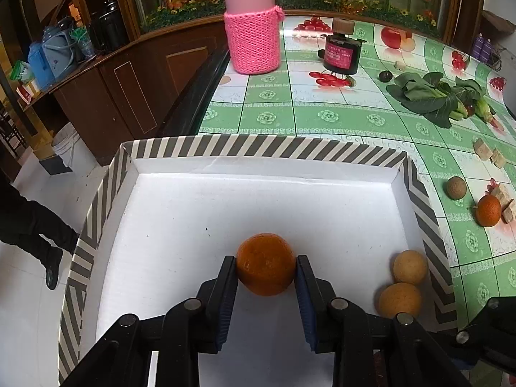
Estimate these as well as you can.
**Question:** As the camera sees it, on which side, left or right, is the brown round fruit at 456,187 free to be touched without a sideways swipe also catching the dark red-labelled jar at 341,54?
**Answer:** right

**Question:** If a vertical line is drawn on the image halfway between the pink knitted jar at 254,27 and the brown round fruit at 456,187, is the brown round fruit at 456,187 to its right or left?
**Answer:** right

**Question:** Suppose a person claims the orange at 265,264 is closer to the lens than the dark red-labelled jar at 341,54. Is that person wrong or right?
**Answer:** right

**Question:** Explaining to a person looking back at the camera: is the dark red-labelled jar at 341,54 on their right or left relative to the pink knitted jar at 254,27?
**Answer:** left

